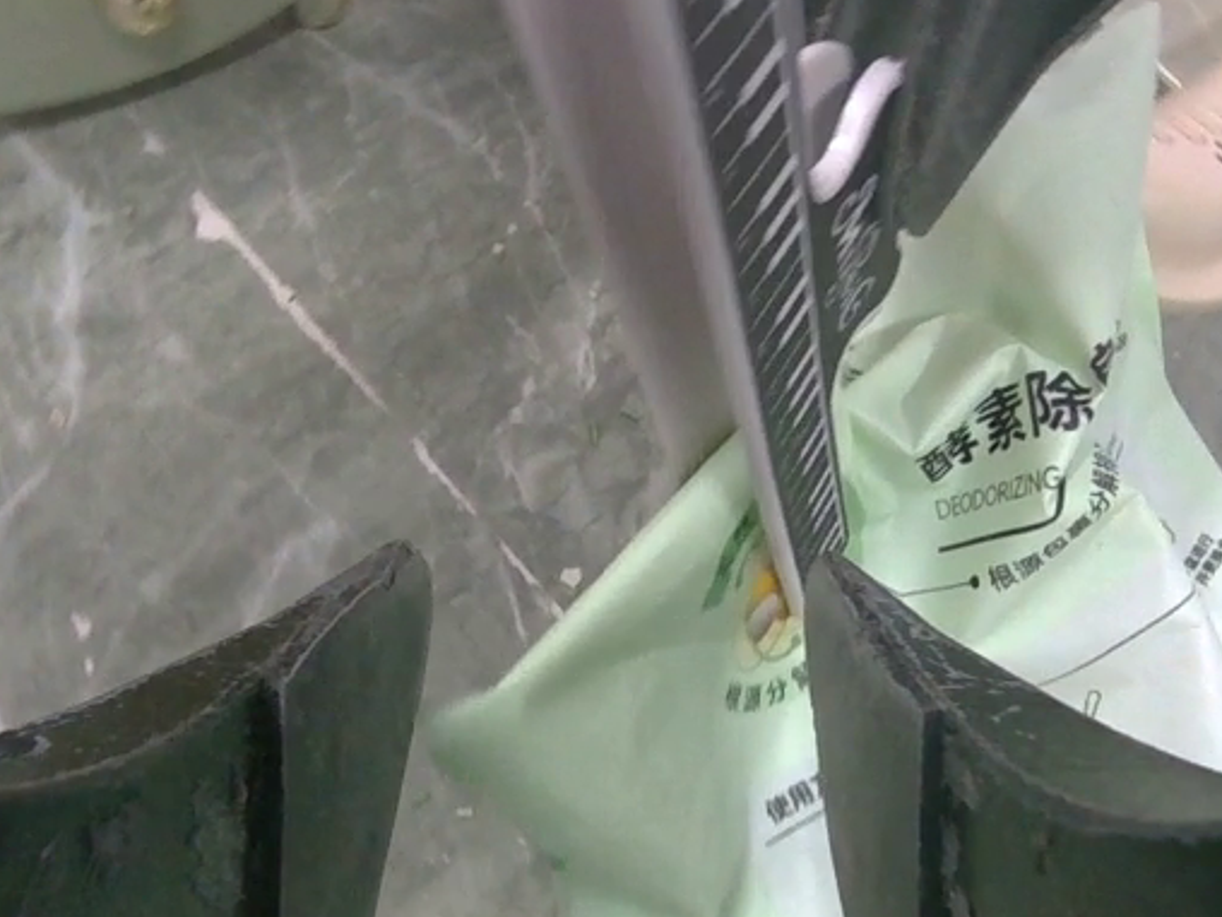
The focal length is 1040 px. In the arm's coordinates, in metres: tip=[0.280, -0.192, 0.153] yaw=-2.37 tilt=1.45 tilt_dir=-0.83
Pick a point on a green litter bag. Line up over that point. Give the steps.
Green litter bag: at (1054, 525)
Where the gripper would land: (616, 571)
Offset right in the image ≈ 0.079 m
Offset up in the image ≈ 0.021 m
Image right, in the arm's axes = (cos(yaw), sin(yaw)) = (cos(-2.37), sin(-2.37)) = (-0.717, -0.697)
Image up, in the arm's axes = (-sin(yaw), cos(yaw)) = (0.697, -0.717)
Move = offset right × image right + offset up × image up = 0.079 × (-0.717, -0.697) + 0.021 × (0.697, -0.717) = (-0.042, -0.070) m
Goal = tip + move = (0.280, -0.192) + (-0.042, -0.070) = (0.238, -0.262) m
Distance to move = √((-0.042)² + (-0.070)²) = 0.082 m
Already lined up (within 0.02 m)? 0.082 ≥ 0.02, so no
